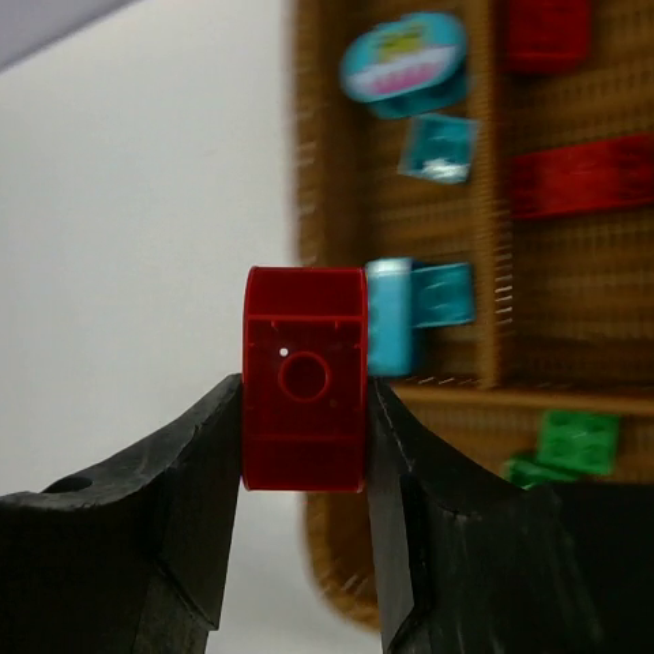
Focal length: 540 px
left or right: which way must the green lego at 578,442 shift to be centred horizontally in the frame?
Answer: left
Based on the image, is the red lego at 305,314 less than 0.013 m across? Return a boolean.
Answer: false
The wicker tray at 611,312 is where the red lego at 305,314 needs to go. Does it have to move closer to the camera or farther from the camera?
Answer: farther
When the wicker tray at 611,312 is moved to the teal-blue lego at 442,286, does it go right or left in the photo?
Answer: left
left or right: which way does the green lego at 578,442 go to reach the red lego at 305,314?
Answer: left
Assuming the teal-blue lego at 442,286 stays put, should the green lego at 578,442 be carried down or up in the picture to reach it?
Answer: up
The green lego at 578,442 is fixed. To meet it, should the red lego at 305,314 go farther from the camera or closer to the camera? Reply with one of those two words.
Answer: farther
